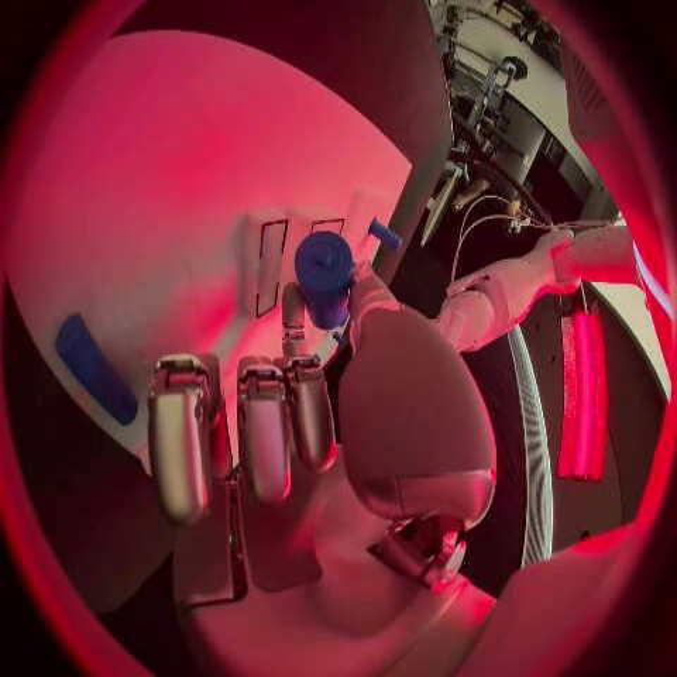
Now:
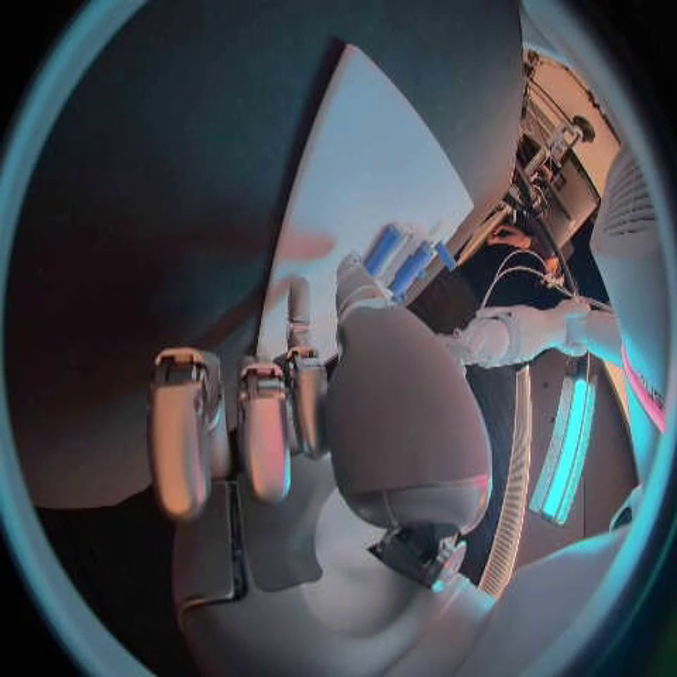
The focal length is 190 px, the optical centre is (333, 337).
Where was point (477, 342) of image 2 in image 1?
[456, 325]
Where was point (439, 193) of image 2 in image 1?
[332, 145]
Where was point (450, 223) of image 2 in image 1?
[383, 193]
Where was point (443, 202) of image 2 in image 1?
[351, 159]
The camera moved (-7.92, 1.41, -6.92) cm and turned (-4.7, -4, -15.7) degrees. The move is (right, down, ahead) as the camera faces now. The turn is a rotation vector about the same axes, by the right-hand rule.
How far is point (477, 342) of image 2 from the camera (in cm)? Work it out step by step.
Same point in image 1: (456, 325)
Lens distortion: too large to triangulate
Depth by eye ≈ 35.2 cm
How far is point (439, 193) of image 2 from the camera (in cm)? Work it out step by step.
Same point in image 1: (332, 145)
Lens distortion: too large to triangulate
Depth by eye ≈ 16.7 cm
